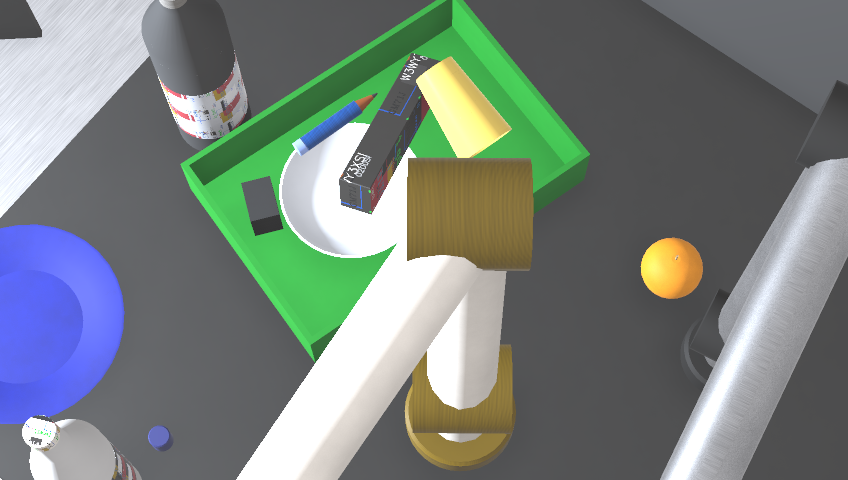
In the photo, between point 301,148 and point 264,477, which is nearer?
point 264,477

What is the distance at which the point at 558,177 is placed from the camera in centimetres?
165.6

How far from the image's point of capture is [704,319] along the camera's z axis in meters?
1.542

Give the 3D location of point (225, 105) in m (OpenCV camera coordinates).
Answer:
(-0.221, -0.150, 1.648)

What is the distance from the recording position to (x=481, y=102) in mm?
1647

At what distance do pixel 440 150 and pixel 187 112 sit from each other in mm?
301

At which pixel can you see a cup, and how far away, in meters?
(461, 109), 1.639 meters

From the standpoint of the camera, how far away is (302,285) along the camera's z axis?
1.685 meters

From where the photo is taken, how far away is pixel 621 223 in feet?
5.615

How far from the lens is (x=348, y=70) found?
1.717 m

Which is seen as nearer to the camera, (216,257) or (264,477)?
(264,477)

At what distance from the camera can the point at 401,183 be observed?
1711 millimetres

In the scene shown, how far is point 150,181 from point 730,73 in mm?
703

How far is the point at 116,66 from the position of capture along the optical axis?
2524mm

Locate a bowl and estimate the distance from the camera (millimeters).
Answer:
[324,209], 1713 millimeters

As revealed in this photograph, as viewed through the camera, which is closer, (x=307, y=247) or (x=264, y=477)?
(x=264, y=477)

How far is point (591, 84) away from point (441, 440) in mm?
478

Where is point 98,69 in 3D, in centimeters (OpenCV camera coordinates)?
(-55.5, -29.1, 252.2)

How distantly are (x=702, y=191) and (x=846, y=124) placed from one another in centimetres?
59.7
